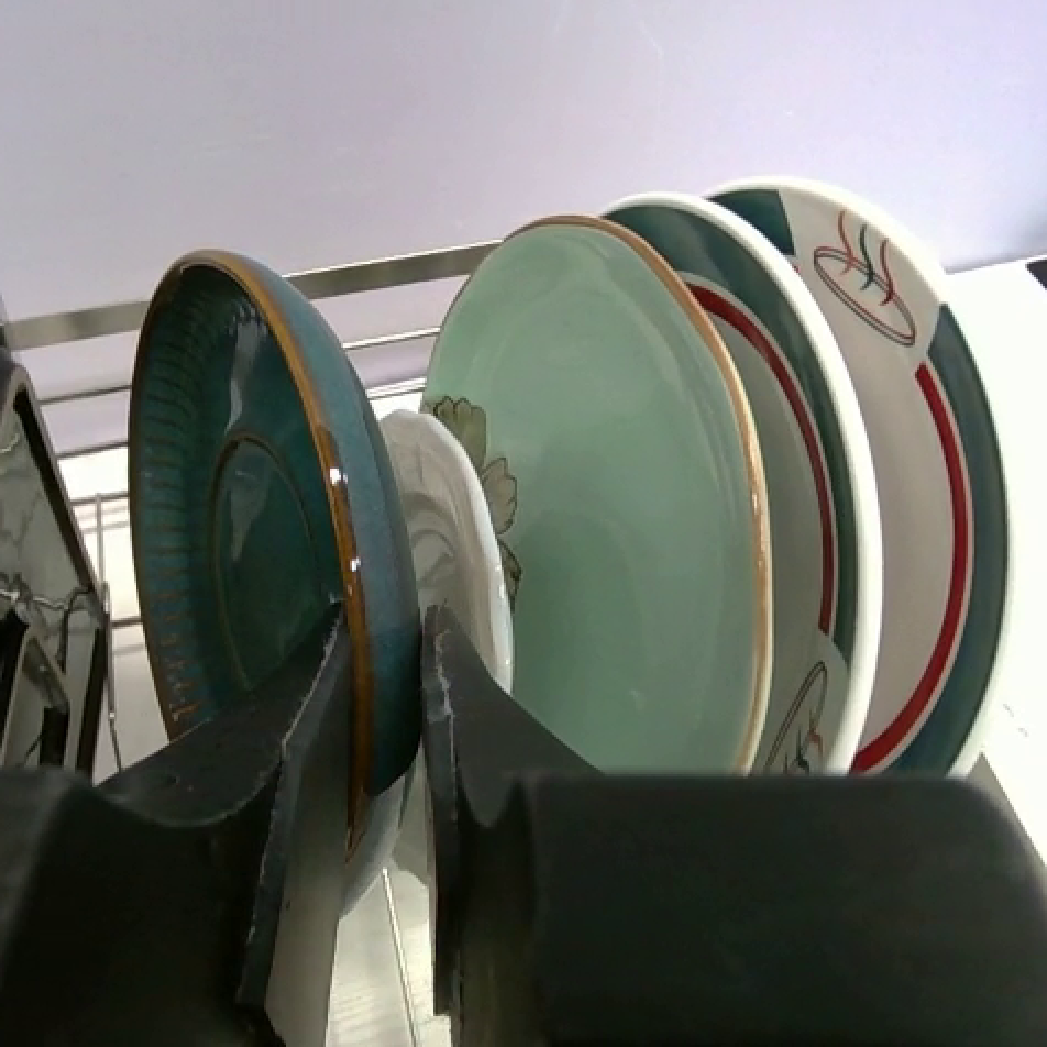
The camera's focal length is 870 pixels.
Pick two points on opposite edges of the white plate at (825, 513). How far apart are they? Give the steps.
Real span ≈ 13.2 cm
Edges: (702, 201), (853, 755)
Apparent span = √((853 − 702)² + (755 − 201)²) = 574 px
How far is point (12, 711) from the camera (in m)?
0.200
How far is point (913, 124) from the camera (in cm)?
39.0
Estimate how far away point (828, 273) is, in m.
0.225
